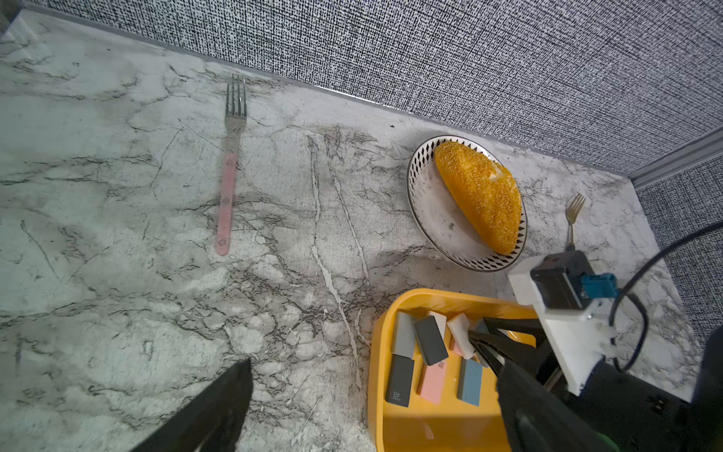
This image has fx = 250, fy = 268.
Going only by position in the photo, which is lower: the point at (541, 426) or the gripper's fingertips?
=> The point at (541, 426)
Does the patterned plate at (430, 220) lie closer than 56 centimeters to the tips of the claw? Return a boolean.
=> True
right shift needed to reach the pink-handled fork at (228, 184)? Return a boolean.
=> False
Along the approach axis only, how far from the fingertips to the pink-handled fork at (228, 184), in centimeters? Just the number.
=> 21.5
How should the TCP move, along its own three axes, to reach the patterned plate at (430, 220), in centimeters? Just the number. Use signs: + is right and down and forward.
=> [8.6, 6.1, 26.1]
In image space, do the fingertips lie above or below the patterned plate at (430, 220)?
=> Below
